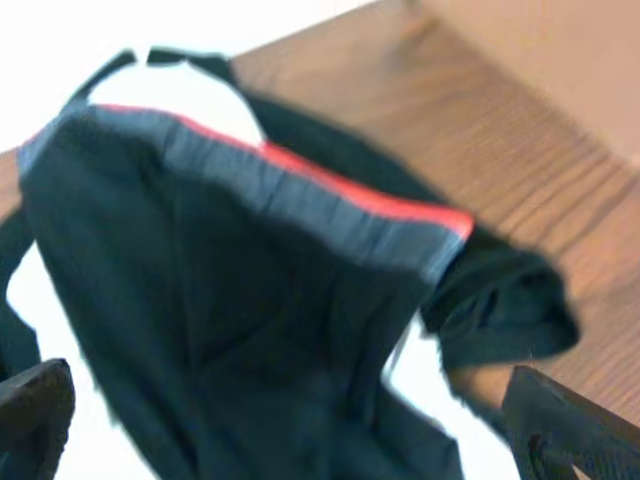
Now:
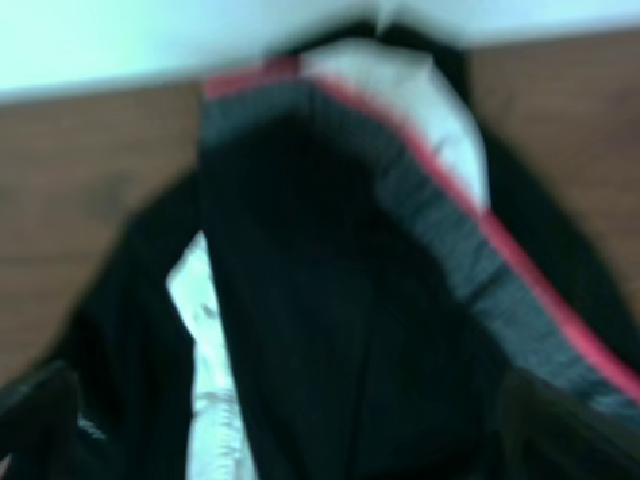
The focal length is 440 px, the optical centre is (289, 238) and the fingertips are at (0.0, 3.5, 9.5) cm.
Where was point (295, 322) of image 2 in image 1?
[118, 270]
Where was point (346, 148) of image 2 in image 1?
[124, 132]
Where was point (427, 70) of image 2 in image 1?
[191, 72]
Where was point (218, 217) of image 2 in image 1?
[42, 220]
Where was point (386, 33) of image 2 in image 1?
[149, 57]
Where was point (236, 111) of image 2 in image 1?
[40, 143]
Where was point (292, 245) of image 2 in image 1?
[105, 216]
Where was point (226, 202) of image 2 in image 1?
[46, 208]
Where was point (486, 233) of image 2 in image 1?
[264, 156]
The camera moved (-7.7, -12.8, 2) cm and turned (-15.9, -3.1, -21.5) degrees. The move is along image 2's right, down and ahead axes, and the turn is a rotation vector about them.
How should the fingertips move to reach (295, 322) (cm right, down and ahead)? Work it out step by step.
In image 1: (118, 270)
Lens distortion: small
Corrected for the turn = (118, 270) rotated by (15.9, 3.1, 21.5) degrees = (162, 87)
Shift in y = 87 - 322 = -235 px
Pixels from centre = 87 - 238 = -151 px
Depth = (focal length * move down - pixels from centre * move ahead) / shift = (440 * (-12.8) - (-151) * 2) / (-235) = (-5632 - (-302)) / (-235) = -5330 / (-235) = 22.7 cm
Right of the camera = (x - centre x) * depth / focal length = (295 - 289) * 22.7 / 440 = 0.3 cm
Down from the camera = (y - centre y) * depth / focal length = (322 - 238) * 22.7 / 440 = 4.3 cm
From the fingertips = (right, down, depth) - fingertips = (0.3, 4.3, 22.7) - (0.0, 3.5, 9.5) = (0.3, 0.8, 13.2) cm
Would closing now pinch that exact spot? no
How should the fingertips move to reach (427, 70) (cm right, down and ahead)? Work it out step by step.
In image 1: (191, 72)
Lens distortion: small
Corrected for the turn = (191, 72) rotated by (15.9, 3.1, 21.5) degrees = (304, -110)
Shift in y = -110 - 70 = -180 px
Pixels from centre = -110 - 238 = -348 px
Depth = (focal length * move down - pixels from centre * move ahead) / shift = (440 * (-12.8) - (-348) * 2) / (-180) = (-5632 - (-696)) / (-180) = -4936 / (-180) = 27.4 cm
Right of the camera = (x - centre x) * depth / focal length = (427 - 289) * 27.4 / 440 = 8.6 cm
Down from the camera = (y - centre y) * depth / focal length = (70 - 238) * 27.4 / 440 = -10.5 cm
From the fingertips = (right, down, depth) - fingertips = (8.6, -10.5, 27.4) - (0.0, 3.5, 9.5) = (8.6, -14.0, 17.9) cm
Would closing now pinch that exact spot? no
